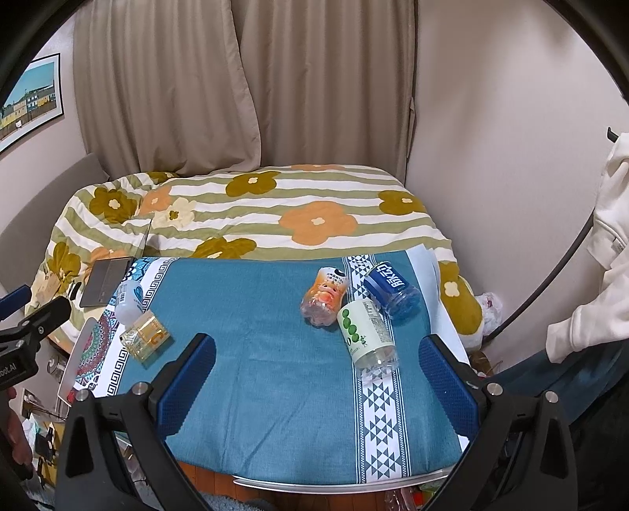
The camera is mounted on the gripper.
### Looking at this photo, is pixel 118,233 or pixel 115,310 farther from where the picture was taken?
pixel 118,233

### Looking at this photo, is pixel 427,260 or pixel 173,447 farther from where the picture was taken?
pixel 427,260

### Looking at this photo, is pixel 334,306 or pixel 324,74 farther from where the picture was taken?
pixel 324,74

